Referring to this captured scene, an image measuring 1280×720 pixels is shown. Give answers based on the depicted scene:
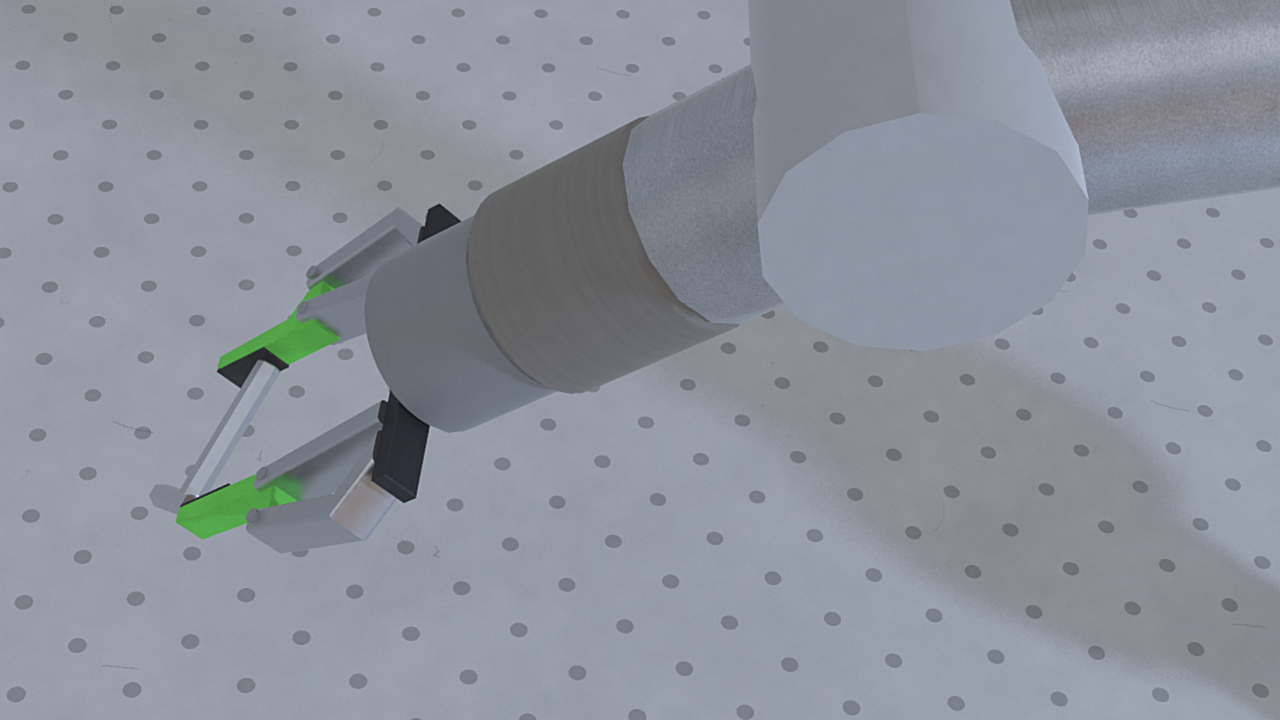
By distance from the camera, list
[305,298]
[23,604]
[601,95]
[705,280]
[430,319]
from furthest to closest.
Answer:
[601,95]
[23,604]
[305,298]
[430,319]
[705,280]

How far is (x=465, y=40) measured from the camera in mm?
1158

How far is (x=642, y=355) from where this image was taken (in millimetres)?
608

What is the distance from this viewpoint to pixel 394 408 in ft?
2.11

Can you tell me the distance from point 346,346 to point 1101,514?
0.35 m

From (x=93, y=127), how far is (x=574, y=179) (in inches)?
21.70

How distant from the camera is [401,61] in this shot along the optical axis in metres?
1.14

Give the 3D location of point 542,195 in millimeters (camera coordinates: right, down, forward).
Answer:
(-27, -45, 603)

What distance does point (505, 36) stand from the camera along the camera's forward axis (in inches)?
45.81

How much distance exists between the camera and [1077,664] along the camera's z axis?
0.93 m

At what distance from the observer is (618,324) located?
0.60 meters

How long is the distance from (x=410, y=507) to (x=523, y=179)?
352 mm

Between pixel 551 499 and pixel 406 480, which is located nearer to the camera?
pixel 406 480

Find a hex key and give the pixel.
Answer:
[220,441]

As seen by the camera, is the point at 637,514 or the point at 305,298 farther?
the point at 637,514

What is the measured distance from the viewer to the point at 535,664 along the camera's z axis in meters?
0.90

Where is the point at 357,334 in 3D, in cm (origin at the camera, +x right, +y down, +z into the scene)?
(-9.1, -0.8, 70.9)

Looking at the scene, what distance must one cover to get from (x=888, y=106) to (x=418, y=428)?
0.20 metres
